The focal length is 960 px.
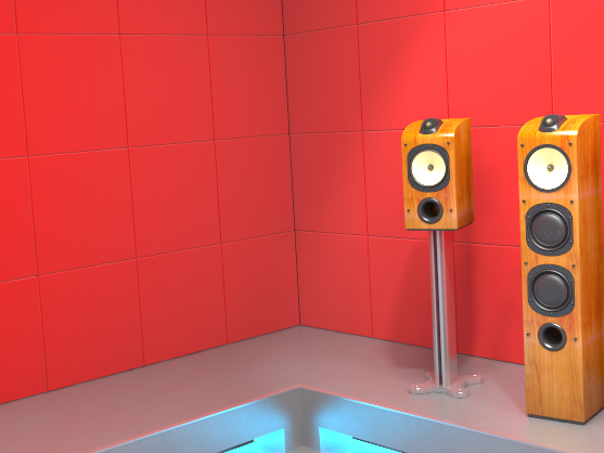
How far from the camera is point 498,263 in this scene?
4.13 metres

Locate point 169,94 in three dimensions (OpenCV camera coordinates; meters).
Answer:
(-0.61, -0.61, 4.39)

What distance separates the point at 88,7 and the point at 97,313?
52.3 inches

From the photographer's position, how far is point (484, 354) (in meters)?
4.24

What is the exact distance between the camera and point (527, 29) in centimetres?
389

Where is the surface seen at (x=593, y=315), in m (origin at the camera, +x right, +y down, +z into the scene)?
(1.00, 0.31, 3.38)

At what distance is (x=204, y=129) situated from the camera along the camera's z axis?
4543mm

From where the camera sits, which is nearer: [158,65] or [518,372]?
[518,372]

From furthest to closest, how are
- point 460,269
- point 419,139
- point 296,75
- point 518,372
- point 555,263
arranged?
point 296,75, point 460,269, point 518,372, point 419,139, point 555,263

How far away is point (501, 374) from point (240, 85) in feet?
6.05

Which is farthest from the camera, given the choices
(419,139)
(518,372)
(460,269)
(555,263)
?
(460,269)

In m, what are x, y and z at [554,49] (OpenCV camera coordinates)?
(0.98, -0.69, 3.82)

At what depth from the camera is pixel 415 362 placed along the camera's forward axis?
4.22 meters

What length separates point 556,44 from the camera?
3812 millimetres

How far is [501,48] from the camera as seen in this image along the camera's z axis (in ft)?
13.1

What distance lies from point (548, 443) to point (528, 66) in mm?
1532

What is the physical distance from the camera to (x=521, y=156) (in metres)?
3.33

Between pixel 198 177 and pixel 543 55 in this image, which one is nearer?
pixel 543 55

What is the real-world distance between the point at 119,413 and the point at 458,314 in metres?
1.56

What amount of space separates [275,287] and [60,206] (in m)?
1.33

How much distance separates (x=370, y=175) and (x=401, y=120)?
322mm

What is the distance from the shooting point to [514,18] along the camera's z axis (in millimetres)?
3928

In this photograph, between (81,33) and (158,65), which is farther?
(158,65)
